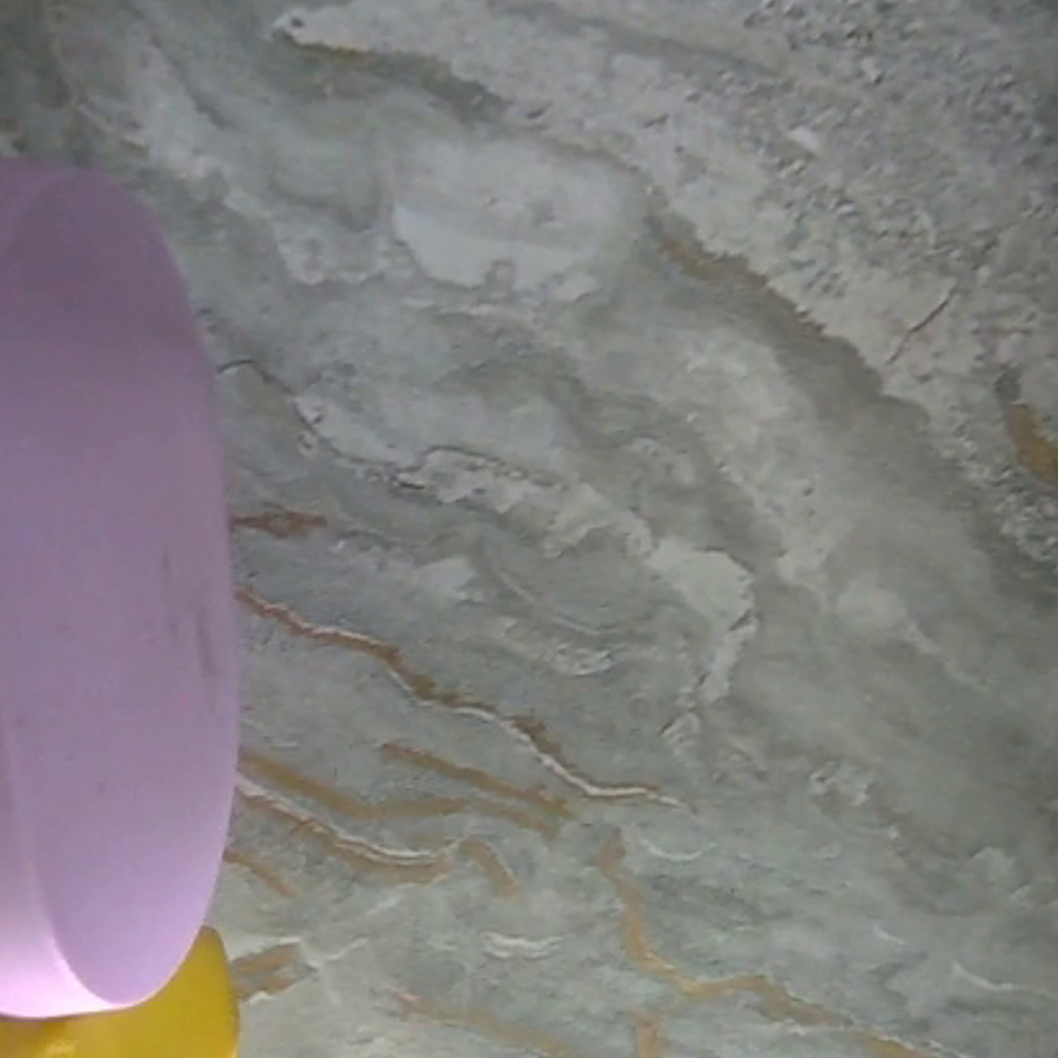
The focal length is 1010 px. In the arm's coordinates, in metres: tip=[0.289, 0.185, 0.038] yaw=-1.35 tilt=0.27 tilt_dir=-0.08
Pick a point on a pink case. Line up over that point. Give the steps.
Pink case: at (39, 634)
Going straight down, the gripper lands at: (656, 855)
Gap right in the picture: about -0.040 m
Gap up in the picture: about 0.040 m
Picture right, in the arm's axes = (cos(yaw), sin(yaw)) = (cos(-1.35), sin(-1.35)) = (0.219, -0.976)
Picture up, in the arm's axes = (-sin(yaw), cos(yaw)) = (0.976, 0.219)
Move = gap right * picture right + gap up * picture up = -0.040 * (0.219, -0.976) + 0.040 * (0.976, 0.219) = (0.030, 0.048) m
Goal = tip + move = (0.289, 0.185) + (0.030, 0.048) = (0.319, 0.233) m
Length of the move = sqrt(0.030^2 + 0.048^2) = 0.057 m
Lined up before moving (within 0.02 m)? 0.057 >= 0.02, so no
